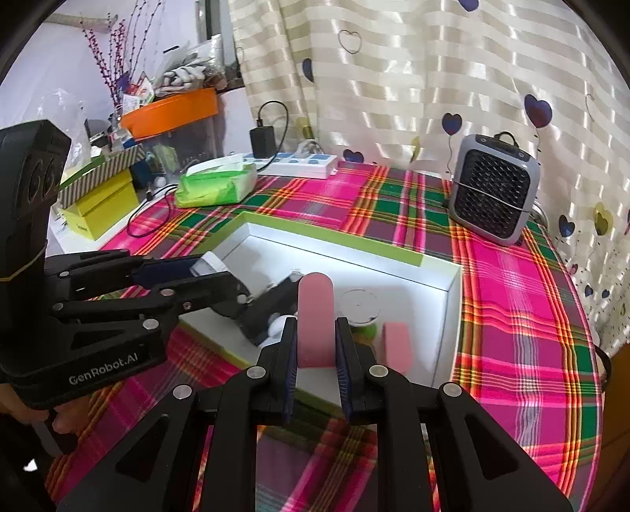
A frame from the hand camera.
- How far is the surface at column 186, row 329 located from the round white lid-like disc near column 359, row 303? In inches, please. Number only.
= 5.4
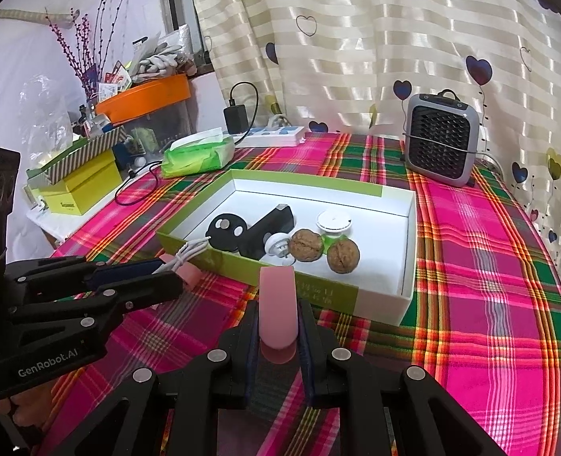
- How far is the orange bin near column 145, row 96 located from the surface at column 159, row 152? In inches, please. Number only.
= 6.4
